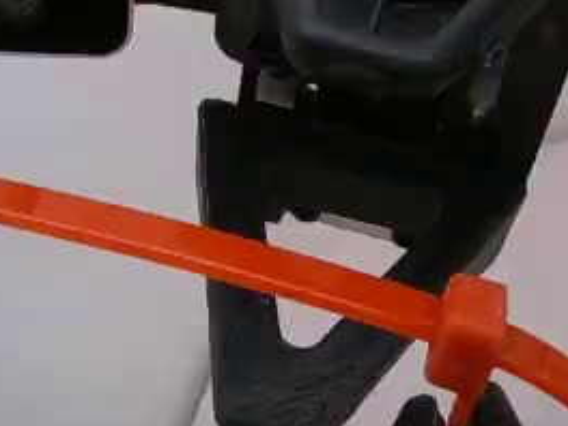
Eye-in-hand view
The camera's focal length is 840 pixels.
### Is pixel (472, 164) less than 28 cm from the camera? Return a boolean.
True

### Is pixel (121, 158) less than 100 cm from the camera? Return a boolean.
True

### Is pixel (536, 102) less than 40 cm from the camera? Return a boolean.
True

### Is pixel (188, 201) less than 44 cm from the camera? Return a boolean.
False

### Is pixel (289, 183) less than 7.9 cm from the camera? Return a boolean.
False

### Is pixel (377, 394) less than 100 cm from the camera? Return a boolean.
True

